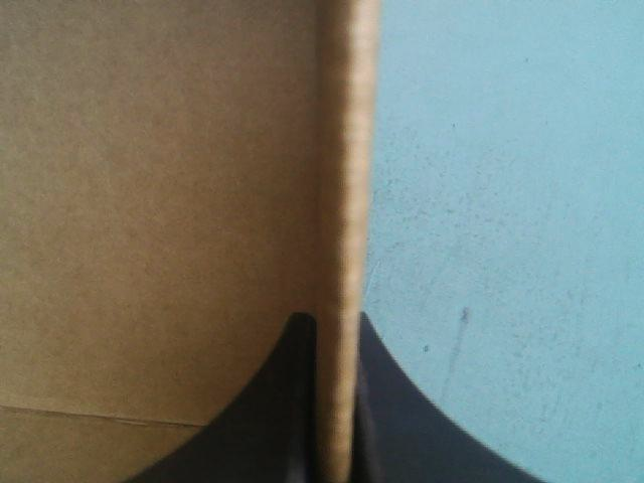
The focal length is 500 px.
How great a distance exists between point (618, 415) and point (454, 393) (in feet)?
0.39

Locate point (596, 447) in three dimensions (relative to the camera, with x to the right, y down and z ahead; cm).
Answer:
(19.0, 15.8, 34.7)

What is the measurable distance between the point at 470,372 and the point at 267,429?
310 millimetres

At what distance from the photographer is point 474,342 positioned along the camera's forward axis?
356 mm

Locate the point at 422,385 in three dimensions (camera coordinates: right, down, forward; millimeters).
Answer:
(70, 116, 345)

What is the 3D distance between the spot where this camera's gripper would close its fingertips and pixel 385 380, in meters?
0.04

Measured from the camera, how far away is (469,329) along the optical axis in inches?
14.07

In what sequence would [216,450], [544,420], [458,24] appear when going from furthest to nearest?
[458,24], [544,420], [216,450]

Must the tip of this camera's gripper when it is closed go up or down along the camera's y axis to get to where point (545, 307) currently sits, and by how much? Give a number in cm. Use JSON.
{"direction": "down", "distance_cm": 3.3}

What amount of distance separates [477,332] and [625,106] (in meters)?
0.23

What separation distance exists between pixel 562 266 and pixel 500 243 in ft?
0.16

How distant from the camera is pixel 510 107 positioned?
40.0 cm

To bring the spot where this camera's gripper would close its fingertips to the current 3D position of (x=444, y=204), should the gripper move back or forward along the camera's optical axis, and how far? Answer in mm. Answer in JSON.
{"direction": "forward", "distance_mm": 254}

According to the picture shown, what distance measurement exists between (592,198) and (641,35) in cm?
15.8

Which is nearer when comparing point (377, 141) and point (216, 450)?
point (216, 450)

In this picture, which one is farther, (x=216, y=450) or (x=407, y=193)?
(x=407, y=193)

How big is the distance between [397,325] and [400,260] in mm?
47

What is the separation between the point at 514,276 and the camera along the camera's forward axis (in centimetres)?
36.9

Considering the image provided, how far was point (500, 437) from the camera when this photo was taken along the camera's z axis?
0.34 metres

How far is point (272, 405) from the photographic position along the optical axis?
0.08 m

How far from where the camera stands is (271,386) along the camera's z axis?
0.09m

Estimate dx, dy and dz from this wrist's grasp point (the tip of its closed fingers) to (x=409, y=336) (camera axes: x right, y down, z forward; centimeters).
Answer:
(6.1, 5.2, 23.0)

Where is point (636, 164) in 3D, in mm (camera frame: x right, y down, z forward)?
(250, -43, 397)

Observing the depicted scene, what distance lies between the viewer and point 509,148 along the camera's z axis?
15.42 inches

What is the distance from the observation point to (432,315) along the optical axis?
1.172 ft

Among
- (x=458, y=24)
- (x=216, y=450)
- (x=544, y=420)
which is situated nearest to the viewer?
(x=216, y=450)

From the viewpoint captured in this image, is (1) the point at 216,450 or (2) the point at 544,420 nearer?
(1) the point at 216,450
